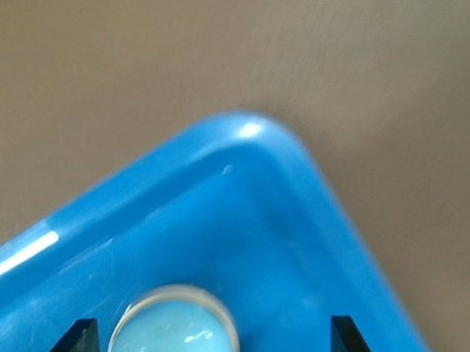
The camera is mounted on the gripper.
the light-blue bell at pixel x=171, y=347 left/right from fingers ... Left: 0.7 in.
